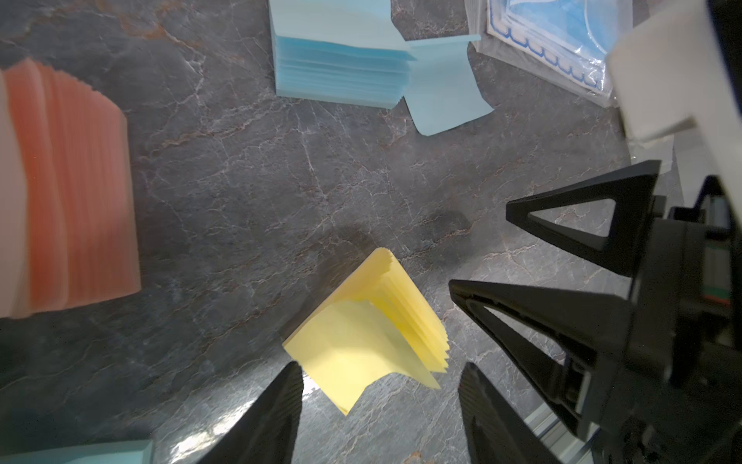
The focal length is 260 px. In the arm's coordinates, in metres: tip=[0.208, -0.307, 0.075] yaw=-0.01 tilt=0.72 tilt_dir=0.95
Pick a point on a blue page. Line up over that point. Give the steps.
Blue page: at (444, 99)
Spot straight below the gripper: (341, 344)
Gap right in the image ≈ 0.085 m
Gap up in the image ≈ 0.154 m
Image right, in the arm's axes = (cos(yaw), sin(yaw)) = (cos(-0.01), sin(-0.01)) = (1.000, -0.010)
Image up, in the arm's axes = (-sin(yaw), cos(yaw)) = (0.010, 1.000)
Move = gap right × image right + gap up × image up = 0.085 × (1.000, -0.010) + 0.154 × (0.010, 1.000) = (0.087, 0.153) m
Goal = tip + move = (0.208, -0.307) + (0.087, 0.153) = (0.295, -0.154) m
Distance to move = √(0.087² + 0.153²) = 0.176 m
Lined up before moving (within 0.02 m)? 0.176 ≥ 0.02, so no
